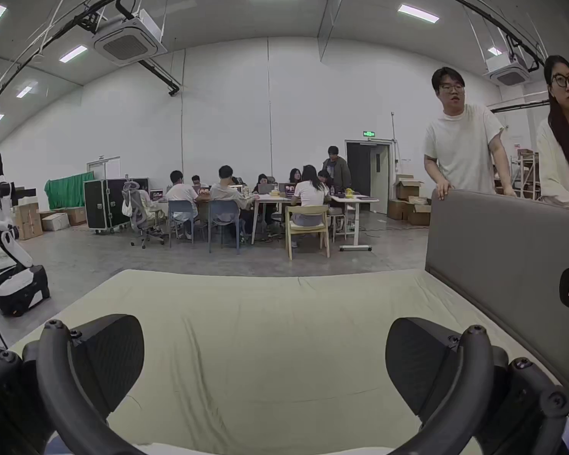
Input: From where this photo was taken, how far away is the spot at pixel <264, 140>? I need it in metres.
Output: 5.40
Input: Say whether the spot at pixel <425, 209> is located less than 7 m from the camera that shot this.
Output: Yes.
Input: Guess how far the spot at pixel <398, 89> is from the lens. I need it in metres.
Output: 5.05
